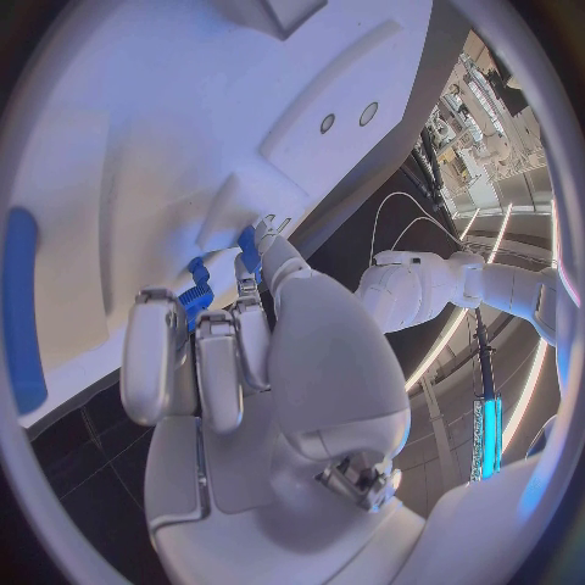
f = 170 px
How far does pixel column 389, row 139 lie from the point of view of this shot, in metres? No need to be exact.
0.18 metres

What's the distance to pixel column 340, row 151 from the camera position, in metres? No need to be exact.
0.13 metres

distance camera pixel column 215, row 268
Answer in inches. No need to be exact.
6 inches

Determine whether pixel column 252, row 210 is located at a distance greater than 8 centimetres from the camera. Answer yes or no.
yes

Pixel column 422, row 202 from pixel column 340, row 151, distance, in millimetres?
669 millimetres

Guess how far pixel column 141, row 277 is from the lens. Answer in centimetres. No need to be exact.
8 centimetres

